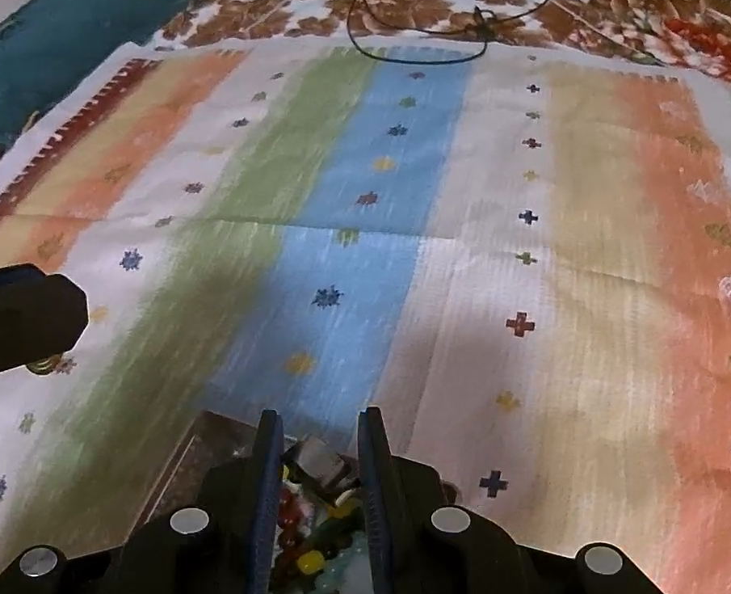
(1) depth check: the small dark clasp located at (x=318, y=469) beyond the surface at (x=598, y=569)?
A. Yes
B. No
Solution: A
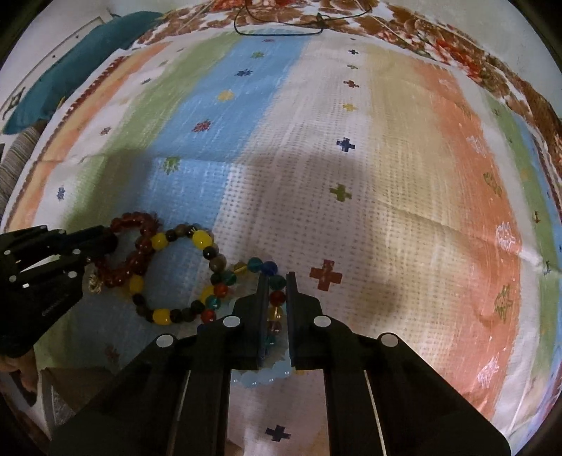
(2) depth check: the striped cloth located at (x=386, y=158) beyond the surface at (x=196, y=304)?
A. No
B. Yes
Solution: B
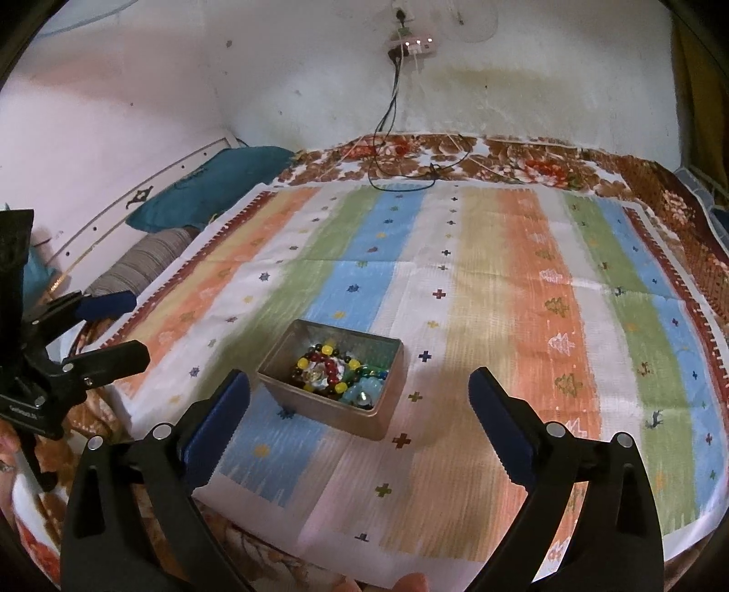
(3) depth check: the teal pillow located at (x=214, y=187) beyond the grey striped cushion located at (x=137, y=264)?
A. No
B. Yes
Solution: B
